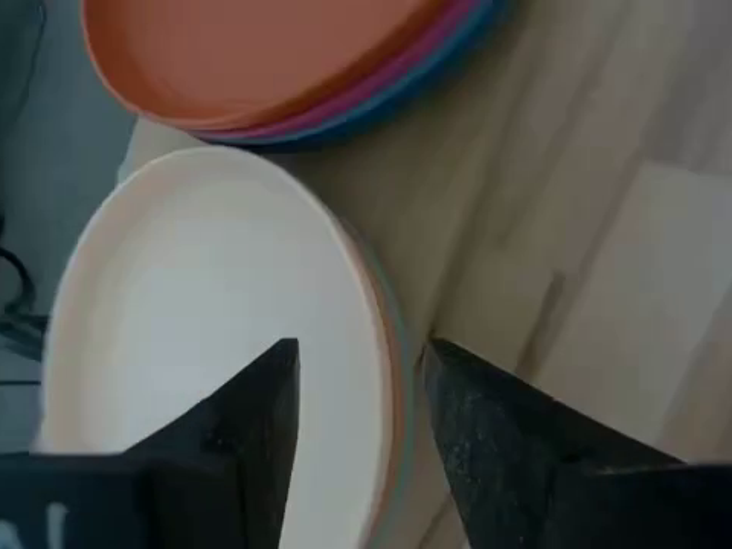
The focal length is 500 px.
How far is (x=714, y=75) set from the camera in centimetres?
18.7

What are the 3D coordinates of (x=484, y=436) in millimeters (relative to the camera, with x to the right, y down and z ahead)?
(18, 25, 79)

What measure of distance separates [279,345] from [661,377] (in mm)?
148

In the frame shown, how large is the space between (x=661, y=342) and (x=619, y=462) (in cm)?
14.3

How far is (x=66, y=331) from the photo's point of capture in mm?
244

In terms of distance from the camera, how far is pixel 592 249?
19.6 centimetres

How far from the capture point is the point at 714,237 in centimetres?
18.1

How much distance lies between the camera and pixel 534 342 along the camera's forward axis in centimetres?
20.0

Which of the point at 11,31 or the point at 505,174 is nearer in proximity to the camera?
the point at 505,174

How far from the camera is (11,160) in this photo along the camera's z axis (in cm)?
186.6

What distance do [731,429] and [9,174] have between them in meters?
2.338

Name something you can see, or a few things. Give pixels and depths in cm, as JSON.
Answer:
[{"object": "cream plate", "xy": [200, 305], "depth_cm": 23.1}]

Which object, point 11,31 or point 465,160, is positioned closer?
point 465,160

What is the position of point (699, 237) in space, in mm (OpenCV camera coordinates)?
(116, -13, 182)

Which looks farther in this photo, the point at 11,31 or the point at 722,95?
the point at 11,31

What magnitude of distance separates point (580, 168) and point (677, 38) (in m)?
0.057

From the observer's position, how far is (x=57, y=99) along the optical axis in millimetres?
1774

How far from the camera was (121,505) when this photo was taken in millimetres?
33
